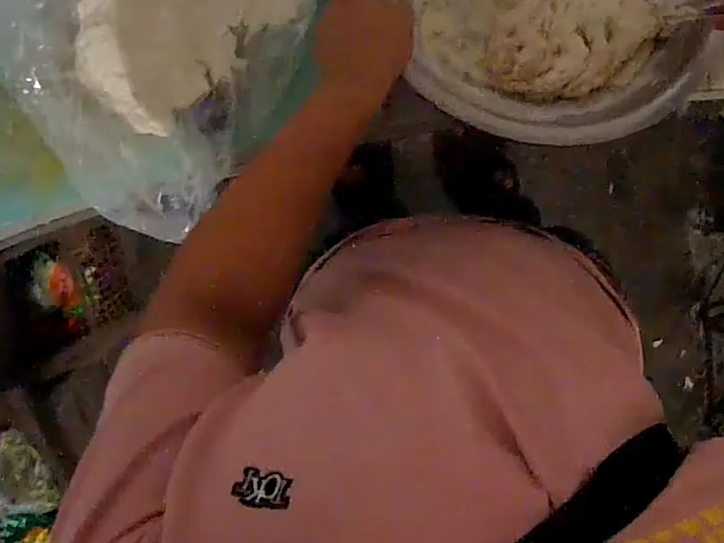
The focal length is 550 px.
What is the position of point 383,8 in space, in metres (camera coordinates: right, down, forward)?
(0.007, -0.210, 0.403)

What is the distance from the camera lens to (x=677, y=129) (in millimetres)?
1182

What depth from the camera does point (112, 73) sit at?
49.5cm

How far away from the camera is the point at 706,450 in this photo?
0.202m

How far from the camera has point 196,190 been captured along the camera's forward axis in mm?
515

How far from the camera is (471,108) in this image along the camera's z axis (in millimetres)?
430

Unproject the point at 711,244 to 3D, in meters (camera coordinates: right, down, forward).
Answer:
(0.910, -0.078, 1.219)

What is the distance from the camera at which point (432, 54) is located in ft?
1.599

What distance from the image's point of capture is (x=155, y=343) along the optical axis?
0.308m

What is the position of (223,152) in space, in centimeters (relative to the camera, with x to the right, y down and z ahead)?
(-13.5, -11.1, 49.9)

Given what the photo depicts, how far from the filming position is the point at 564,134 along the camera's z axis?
41.6cm

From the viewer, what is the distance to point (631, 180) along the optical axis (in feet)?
4.074
